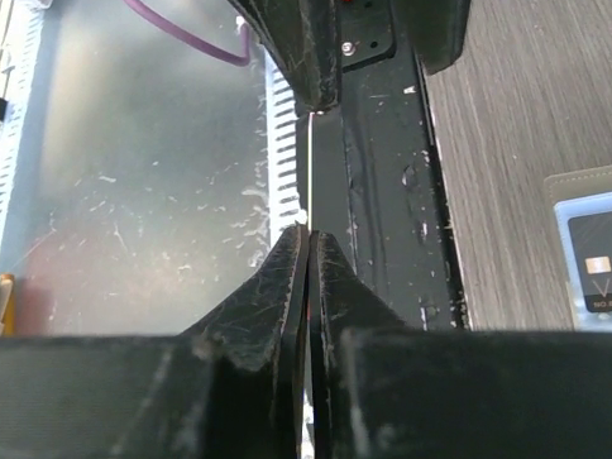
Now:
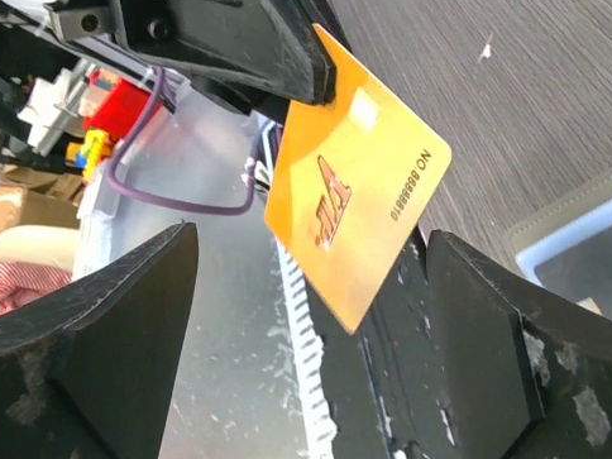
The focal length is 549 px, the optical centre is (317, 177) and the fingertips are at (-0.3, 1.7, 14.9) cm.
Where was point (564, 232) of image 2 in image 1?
[608, 197]
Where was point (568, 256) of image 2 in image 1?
[603, 218]
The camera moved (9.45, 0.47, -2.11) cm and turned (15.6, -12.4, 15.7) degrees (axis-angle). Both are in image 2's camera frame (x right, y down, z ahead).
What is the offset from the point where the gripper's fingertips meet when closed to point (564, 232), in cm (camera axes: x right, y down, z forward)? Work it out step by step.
Same point in image 1: (608, 197)
Lens distortion: small
With the camera's turn undone = (608, 197) rotated by (-15.6, 12.4, -15.7) degrees = (810, 250)
Parallax in x = 810 - 564 = 246 px
Pixels from centre = 810 - 317 = 493 px
Depth = (focal length × move right - pixels from centre × move ahead) / parallax = (549 × 9.45 - 493 × (-2.11)) / 246 = (5188.05 - (-1040.23)) / 246 = 6228.28 / 246 = 25.3 cm
Right of the camera = (x - centre x) × depth / focal length = (564 - 317) × 25.3 / 549 = 11.4 cm
Down from the camera = (y - centre y) × depth / focal length = (232 - 177) × 25.3 / 549 = 2.5 cm
Offset = (right, down, depth) - fingertips = (11.4, 2.5, 25.3) - (-0.3, 1.7, 14.9) = (11.7, 0.8, 10.4) cm
Between the fingers? no
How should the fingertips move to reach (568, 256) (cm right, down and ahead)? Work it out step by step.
Same point in image 1: (603, 218)
Lens distortion: small
With the camera's turn undone = (603, 218) rotated by (-15.6, 12.4, -15.7) degrees = (816, 277)
Parallax in x = 816 - 568 = 248 px
Pixels from centre = 816 - 317 = 499 px
Depth = (focal length × move right - pixels from centre × move ahead) / parallax = (549 × 9.45 - 499 × (-2.11)) / 248 = (5188.05 - (-1052.89)) / 248 = 6240.94 / 248 = 25.2 cm
Right of the camera = (x - centre x) × depth / focal length = (568 - 317) × 25.2 / 549 = 11.5 cm
Down from the camera = (y - centre y) × depth / focal length = (256 - 177) × 25.2 / 549 = 3.6 cm
Offset = (right, down, depth) - fingertips = (11.5, 3.6, 25.2) - (-0.3, 1.7, 14.9) = (11.8, 1.9, 10.3) cm
Between the fingers? no
